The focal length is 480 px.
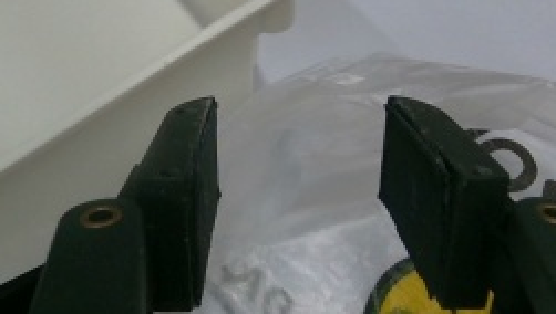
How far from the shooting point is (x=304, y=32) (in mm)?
265

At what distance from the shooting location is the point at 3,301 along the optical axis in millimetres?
67

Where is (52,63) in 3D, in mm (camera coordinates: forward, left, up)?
(261, 125, 52)

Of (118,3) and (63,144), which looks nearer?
(63,144)

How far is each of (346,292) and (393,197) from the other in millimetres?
115

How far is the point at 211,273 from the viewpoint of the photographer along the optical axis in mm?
211

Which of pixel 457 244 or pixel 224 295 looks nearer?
pixel 457 244

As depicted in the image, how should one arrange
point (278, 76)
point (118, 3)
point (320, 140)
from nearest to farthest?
point (320, 140) < point (278, 76) < point (118, 3)

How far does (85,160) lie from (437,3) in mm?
204

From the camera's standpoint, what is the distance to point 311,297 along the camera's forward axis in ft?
0.680

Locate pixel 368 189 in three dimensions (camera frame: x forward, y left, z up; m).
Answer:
(0.215, -0.040, -0.014)

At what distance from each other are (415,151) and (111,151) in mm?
136

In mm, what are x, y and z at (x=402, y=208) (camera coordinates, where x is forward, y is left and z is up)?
(96, -24, -10)

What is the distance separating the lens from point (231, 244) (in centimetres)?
21.3

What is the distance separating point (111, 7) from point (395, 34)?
0.163m

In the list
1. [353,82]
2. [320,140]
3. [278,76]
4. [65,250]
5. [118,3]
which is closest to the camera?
[65,250]

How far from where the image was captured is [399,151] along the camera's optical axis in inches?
3.74

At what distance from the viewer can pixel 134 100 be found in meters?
0.171

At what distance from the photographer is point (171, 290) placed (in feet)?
0.262

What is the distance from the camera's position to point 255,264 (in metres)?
0.212

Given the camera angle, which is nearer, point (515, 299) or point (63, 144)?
point (515, 299)

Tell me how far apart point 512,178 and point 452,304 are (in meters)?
0.150

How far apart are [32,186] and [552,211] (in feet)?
0.538
